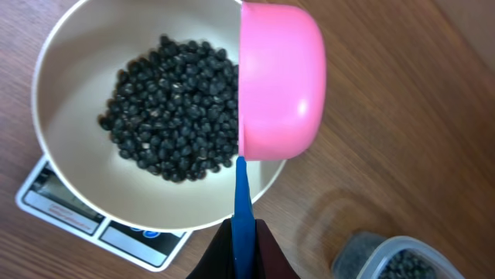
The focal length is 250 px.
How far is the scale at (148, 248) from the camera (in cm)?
22.8
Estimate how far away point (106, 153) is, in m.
0.200
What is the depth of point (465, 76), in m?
0.369
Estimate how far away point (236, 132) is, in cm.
23.0
